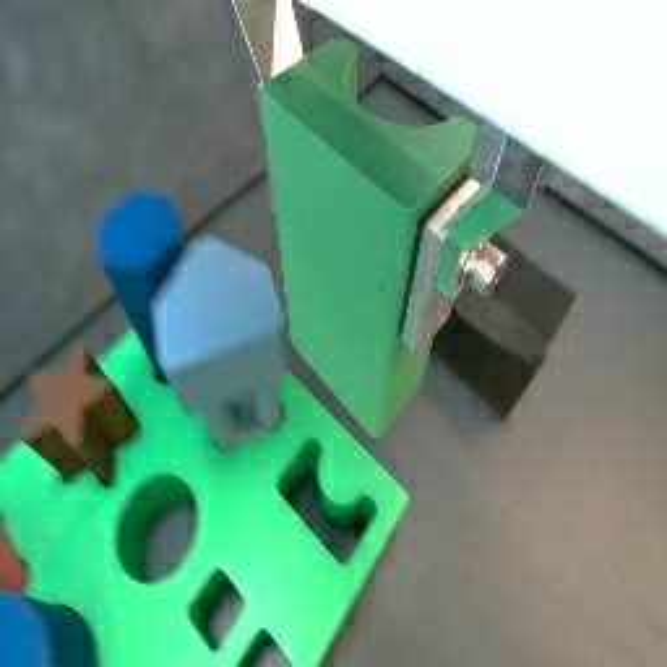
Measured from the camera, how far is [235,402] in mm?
291

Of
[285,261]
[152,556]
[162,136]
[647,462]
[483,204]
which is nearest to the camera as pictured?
[483,204]

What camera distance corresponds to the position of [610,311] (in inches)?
15.77

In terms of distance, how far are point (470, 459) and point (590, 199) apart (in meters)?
0.277

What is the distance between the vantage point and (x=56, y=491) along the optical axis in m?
0.274

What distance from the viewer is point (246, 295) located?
21.7 cm

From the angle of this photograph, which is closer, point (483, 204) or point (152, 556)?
point (483, 204)

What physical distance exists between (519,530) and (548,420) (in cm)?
8.1

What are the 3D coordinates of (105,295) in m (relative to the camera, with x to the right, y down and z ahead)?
(-0.213, -0.030, 0.393)

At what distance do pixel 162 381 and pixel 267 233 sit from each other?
0.605 ft

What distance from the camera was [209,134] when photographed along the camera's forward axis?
0.437 meters

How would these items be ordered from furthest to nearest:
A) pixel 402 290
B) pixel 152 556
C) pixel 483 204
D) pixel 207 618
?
1. pixel 152 556
2. pixel 207 618
3. pixel 402 290
4. pixel 483 204

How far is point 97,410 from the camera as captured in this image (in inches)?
9.99

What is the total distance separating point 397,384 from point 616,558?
25.4 cm

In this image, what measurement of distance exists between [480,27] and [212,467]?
0.262 m

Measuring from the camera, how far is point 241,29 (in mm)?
129

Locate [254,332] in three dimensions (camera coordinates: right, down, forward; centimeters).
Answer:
(-3.6, -0.2, 20.8)

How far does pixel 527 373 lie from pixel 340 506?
160 mm

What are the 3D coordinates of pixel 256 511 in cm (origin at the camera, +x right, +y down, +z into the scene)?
(-4.6, 8.7, 26.9)

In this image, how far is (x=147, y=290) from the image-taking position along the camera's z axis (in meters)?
0.235

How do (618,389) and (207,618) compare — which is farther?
(618,389)

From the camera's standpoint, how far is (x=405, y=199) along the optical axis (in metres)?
0.110

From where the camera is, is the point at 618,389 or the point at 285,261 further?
the point at 618,389
